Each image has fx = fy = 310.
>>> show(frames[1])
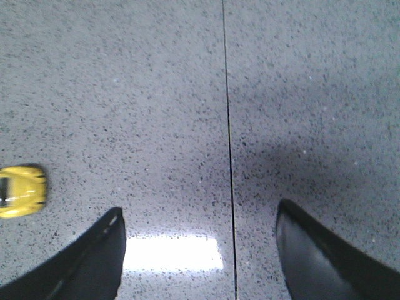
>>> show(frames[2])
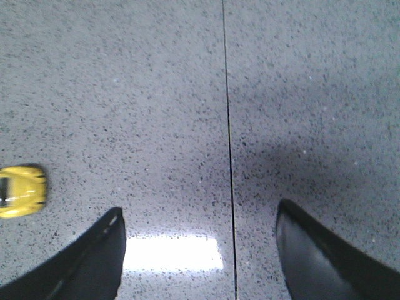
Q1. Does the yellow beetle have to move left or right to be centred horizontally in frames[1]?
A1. Right.

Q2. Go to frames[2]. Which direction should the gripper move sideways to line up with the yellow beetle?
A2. Left.

